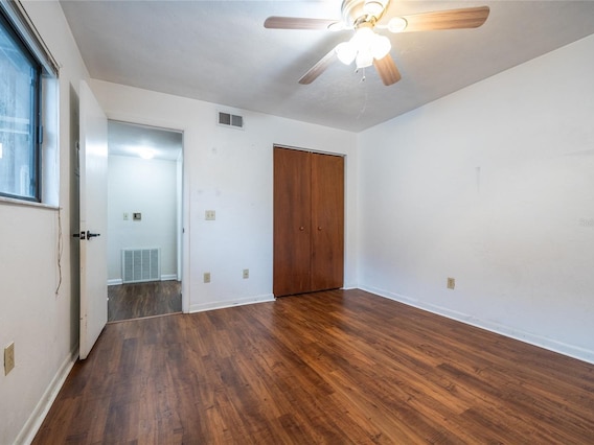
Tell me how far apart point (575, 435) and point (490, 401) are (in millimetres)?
313

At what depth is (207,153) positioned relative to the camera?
9.27 feet

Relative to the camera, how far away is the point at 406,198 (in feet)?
10.6

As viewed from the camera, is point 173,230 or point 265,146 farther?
point 173,230

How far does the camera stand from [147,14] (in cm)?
158

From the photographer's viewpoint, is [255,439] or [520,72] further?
[520,72]

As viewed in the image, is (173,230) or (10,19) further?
(173,230)

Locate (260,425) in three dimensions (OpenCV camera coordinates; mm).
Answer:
(-185, 1009, 1232)

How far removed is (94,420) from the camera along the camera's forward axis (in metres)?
1.20

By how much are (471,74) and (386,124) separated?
3.77 feet

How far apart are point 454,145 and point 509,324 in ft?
5.84

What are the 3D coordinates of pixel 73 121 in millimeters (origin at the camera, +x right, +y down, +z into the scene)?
(-1653, -745, 1745)

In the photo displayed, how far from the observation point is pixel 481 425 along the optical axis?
1314 millimetres

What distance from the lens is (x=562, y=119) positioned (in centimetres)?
209

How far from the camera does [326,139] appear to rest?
3700 mm

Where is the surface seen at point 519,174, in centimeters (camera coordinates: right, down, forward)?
(192, -41, 231)

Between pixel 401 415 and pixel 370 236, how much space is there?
101 inches

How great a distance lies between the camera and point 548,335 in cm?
214

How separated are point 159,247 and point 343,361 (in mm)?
3817

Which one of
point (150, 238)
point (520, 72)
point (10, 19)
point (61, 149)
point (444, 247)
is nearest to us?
point (10, 19)

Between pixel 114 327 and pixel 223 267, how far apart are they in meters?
1.17

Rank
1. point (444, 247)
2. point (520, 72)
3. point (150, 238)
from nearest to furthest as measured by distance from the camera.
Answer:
point (520, 72) < point (444, 247) < point (150, 238)

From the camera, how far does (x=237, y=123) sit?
3.00m
